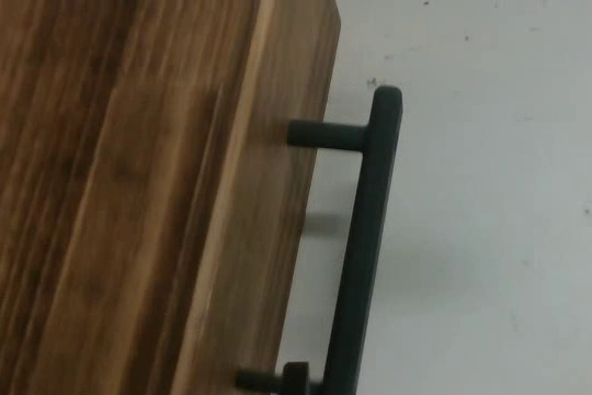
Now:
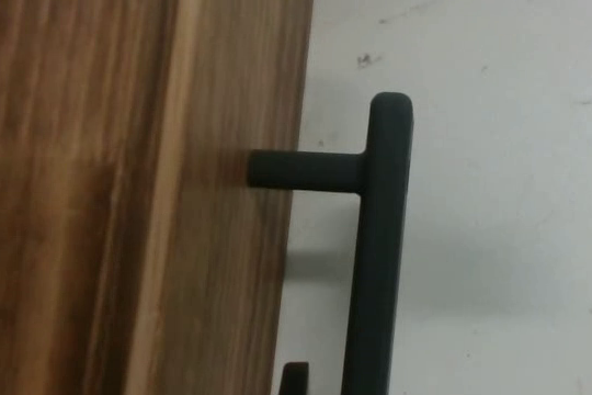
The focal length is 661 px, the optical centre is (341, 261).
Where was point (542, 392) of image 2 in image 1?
[485, 319]
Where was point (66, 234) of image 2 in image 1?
[183, 131]
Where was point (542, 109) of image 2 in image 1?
[497, 122]
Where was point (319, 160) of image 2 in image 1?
[337, 128]
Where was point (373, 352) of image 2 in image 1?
[365, 255]
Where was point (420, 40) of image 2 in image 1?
[413, 70]
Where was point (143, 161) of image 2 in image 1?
[232, 95]
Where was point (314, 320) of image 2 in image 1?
[320, 264]
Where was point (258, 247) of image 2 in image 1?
[287, 192]
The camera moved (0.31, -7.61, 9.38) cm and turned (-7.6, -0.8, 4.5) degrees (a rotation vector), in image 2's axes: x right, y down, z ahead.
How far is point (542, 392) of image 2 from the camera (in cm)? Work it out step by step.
Match in image 1: (485, 319)
Lens distortion: small
Without the rotation = (485, 319) rotated by (7.6, 0.8, -4.5) degrees = (495, 219)
Shift in y = 219 − 392 = -173 px
Pixels from centre = 219 − 261 = -42 px
Depth = (focal length × move down − pixels from centre × move ahead) ÷ shift = (661 × (-7.61) − (-42) × 9.38) ÷ (-173) = (-5030.21 − (-393.96)) ÷ (-173) = -4636.25 ÷ (-173) = 26.8 cm
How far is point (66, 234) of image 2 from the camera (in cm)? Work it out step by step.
Match in image 1: (183, 131)
Lens distortion: small
Without the rotation = (183, 131) rotated by (7.6, 0.8, -4.5) degrees = (174, 51)
Shift in y = 51 − 234 = -183 px
Pixels from centre = 51 − 261 = -210 px
Depth = (focal length × move down − pixels from centre × move ahead) ÷ shift = (661 × (-7.61) − (-210) × 9.38) ÷ (-183) = (-5030.21 − (-1969.8)) ÷ (-183) = -3060.41 ÷ (-183) = 16.7 cm
